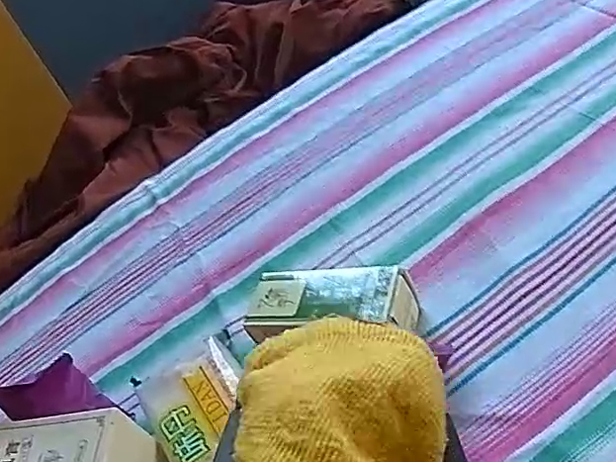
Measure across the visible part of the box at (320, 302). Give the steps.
True size: about 7.5 cm
Edges: (249, 308), (416, 296)
Apparent size = sqrt((416 - 249)^2 + (308 - 296)^2) = 167 px
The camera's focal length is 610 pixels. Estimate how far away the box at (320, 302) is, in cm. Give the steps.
Depth = focal length * true size / apparent size = 610 * 7.5 / 167 = 27.4 cm
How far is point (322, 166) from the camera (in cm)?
37.2
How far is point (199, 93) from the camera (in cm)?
59.4
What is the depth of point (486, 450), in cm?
21.7
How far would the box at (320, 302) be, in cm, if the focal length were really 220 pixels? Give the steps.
Depth = focal length * true size / apparent size = 220 * 7.5 / 167 = 9.9 cm
